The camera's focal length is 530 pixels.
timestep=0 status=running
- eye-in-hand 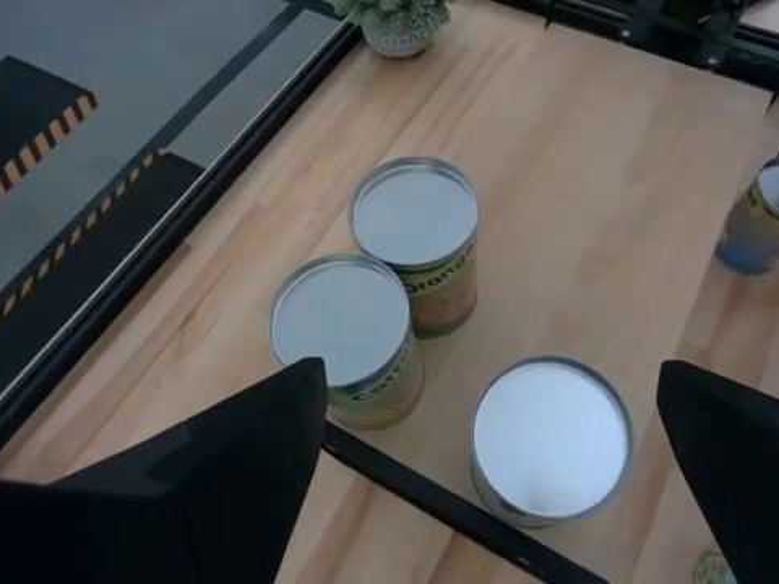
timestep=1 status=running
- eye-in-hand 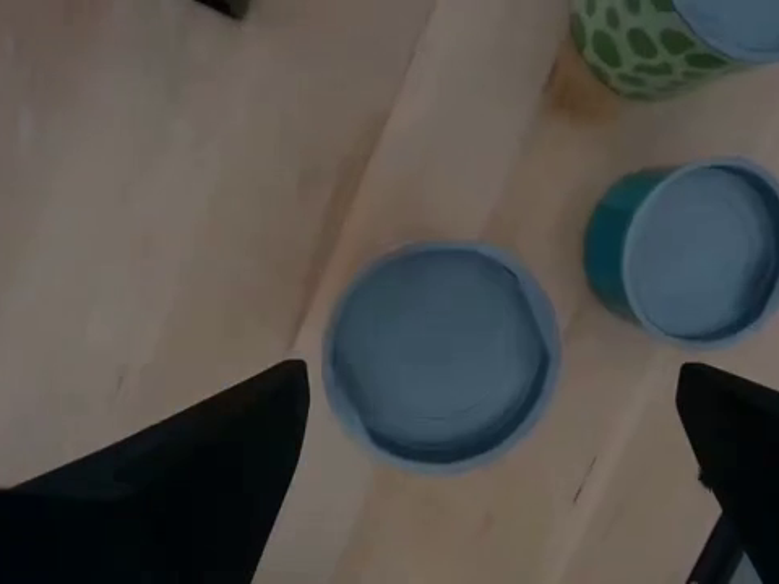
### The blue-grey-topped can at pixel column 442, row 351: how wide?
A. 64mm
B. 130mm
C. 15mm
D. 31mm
A

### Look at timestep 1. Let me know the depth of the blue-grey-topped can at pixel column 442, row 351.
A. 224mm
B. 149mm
B

